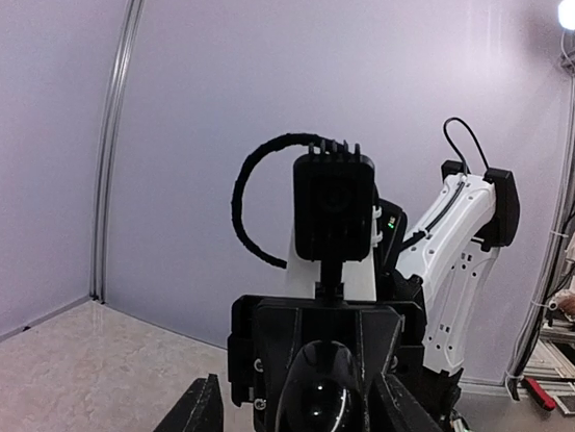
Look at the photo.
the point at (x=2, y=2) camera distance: 16.4 inches
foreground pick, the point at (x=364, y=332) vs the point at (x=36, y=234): the point at (x=364, y=332)
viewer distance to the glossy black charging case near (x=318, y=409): 3.3 inches
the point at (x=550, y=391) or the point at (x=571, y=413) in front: the point at (x=571, y=413)
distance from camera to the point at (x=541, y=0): 22.2 inches
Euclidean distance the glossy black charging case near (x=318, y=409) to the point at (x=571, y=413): 32.6 inches
